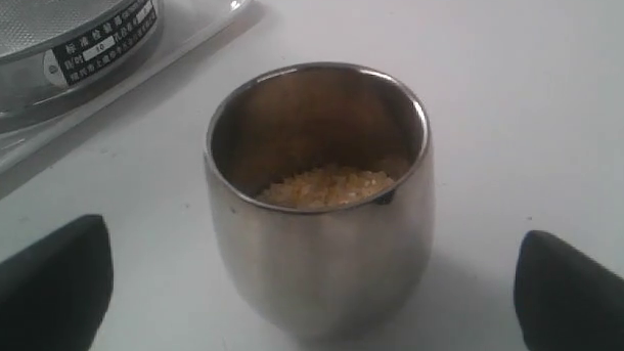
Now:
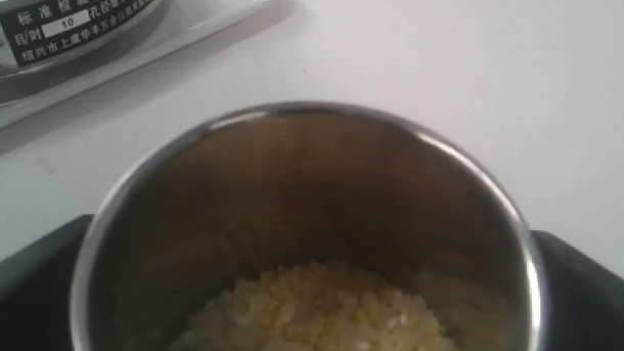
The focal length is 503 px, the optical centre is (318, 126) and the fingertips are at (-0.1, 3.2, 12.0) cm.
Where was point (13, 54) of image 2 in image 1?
[64, 77]
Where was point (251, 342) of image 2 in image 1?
[292, 207]
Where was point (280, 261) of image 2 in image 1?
[295, 171]
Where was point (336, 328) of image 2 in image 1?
[335, 192]
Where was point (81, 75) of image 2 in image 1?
[112, 87]
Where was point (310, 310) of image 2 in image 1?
[319, 186]
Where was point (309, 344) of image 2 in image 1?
[321, 199]
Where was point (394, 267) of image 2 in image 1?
[365, 158]
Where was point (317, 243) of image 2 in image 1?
[315, 158]
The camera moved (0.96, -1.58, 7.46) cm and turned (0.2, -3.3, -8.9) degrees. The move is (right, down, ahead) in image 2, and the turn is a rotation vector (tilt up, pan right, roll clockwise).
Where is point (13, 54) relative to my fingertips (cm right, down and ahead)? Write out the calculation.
Match in image 1: (64, 77)
Lens distortion: small
Corrected for the turn = (64, 77) rotated by (-0.2, 3.3, 8.9) degrees = (109, 45)
Shift in x = 109 − 13 = 96 px
Pixels from centre = 109 − 318 = -209 px
Depth = (focal length × move right − pixels from centre × move ahead) ÷ shift = (503 × 0.96 − (-209) × 7.46) ÷ 96 = (482.88 − (-1559.14)) ÷ 96 = 2042.02 ÷ 96 = 21.3 cm
Right of the camera ≈ -12.8 cm
Down from the camera ≈ -3.0 cm
From the fingertips = (right, down, depth) − fingertips = (-12.8, -3.0, 21.3) − (-0.1, 3.2, 12.0) = (-12.7, -6.2, 9.3) cm
If I closed now, would that point be between the fingertips? no
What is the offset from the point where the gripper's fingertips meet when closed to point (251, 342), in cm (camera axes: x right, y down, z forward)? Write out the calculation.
Match in image 1: (292, 207)
Lens distortion: small
Corrected for the turn = (292, 207) rotated by (-0.2, 3.3, 8.9) degrees = (309, 206)
Shift in y = 206 − 342 = -136 px
Pixels from centre = 206 − 126 = 80 px
Depth = (focal length × move down − pixels from centre × move ahead) ÷ shift = (503 × (-1.58) − 80 × 7.46) ÷ (-136) = (-794.74 − 596.8) ÷ (-136) = -1391.54 ÷ (-136) = 10.2 cm
Right of the camera = (x − centre x) × depth ÷ focal length = (251 − 318) × 10.2 ÷ 503 = -1.4 cm
Down from the camera = (y − centre y) × depth ÷ focal length = (342 − 126) × 10.2 ÷ 503 = 4.4 cm
From the fingertips = (right, down, depth) − fingertips = (-1.4, 4.4, 10.2) − (-0.1, 3.2, 12.0) = (-1.3, 1.2, -1.8) cm
If I closed now, would that point be between the fingertips? yes
